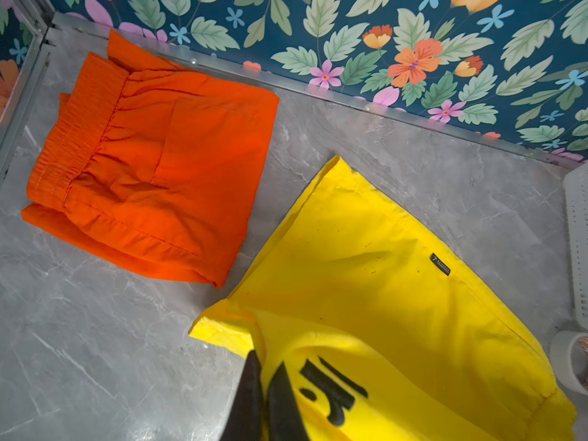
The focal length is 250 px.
(1) Can you tell how far pixel (381, 229) is from the camera?
Solution: 42.3 cm
(2) What's the depth to pixel (41, 17)?
Solution: 34.9 cm
(3) Camera distance of pixel (420, 78)?
Solution: 44.5 cm
(4) Tell which is farther away: pixel (214, 131) or pixel (238, 408).
Solution: pixel (214, 131)
(5) Is pixel (106, 400) more than 13 cm from where the picture was taken? Return a boolean.
Solution: true
(6) Camera distance of pixel (454, 375)?
Solution: 39.7 cm
(7) Length of the straight line joining pixel (41, 17) and pixel (454, 375)?
Solution: 82.6 cm
